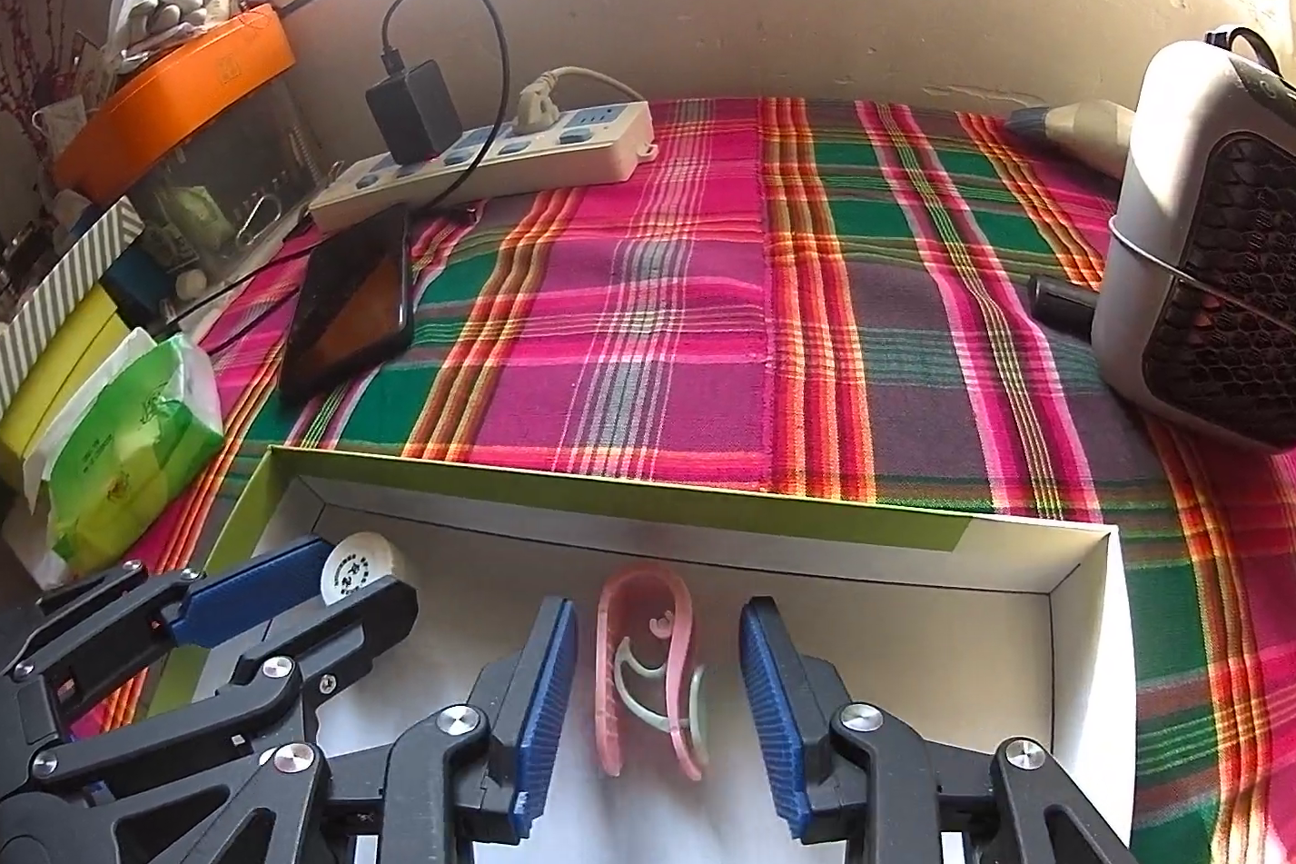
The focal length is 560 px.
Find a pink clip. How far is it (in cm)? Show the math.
Location: (648, 590)
Opposite edges: (597, 675), (703, 672)
Span in pixels = sqrt((703 - 597)**2 + (675 - 672)**2) = 106 px
True span ~ 2.3 cm
Depth = focal length * true span / span in pixels = 560 * 2.3 / 106 = 12.2 cm
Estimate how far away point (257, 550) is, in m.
0.15
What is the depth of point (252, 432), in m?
0.22
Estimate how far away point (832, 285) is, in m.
0.20
